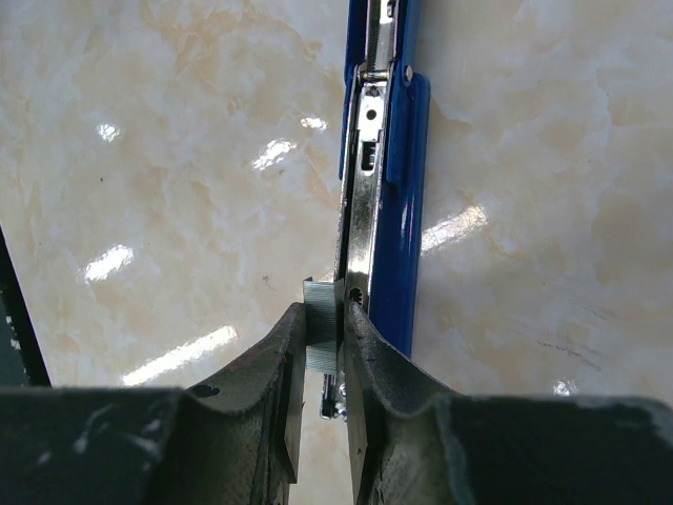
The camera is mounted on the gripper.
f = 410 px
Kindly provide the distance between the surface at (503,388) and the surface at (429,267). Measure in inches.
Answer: 2.3 inches
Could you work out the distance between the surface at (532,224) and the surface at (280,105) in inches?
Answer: 5.0 inches
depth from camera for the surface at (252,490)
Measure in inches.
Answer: 2.3 inches
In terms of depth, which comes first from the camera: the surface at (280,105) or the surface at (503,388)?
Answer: the surface at (503,388)
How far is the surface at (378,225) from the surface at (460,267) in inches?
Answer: 1.7 inches
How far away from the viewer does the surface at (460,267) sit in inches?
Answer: 6.7 inches
